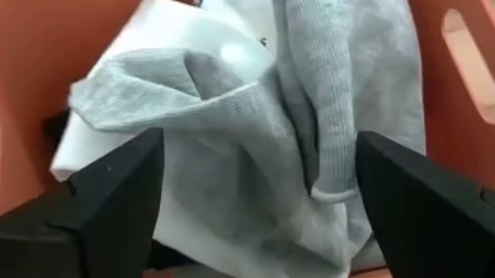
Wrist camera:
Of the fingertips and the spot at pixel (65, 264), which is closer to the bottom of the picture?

the spot at pixel (65, 264)

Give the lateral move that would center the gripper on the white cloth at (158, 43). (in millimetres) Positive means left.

35

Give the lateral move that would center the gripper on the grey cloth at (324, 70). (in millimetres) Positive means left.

-17

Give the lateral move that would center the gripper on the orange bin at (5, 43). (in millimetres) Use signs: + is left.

103

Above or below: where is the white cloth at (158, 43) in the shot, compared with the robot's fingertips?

above

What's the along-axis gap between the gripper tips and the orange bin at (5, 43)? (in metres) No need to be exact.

0.07

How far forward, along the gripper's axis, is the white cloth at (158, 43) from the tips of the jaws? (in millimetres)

53

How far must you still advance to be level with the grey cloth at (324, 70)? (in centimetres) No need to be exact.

1

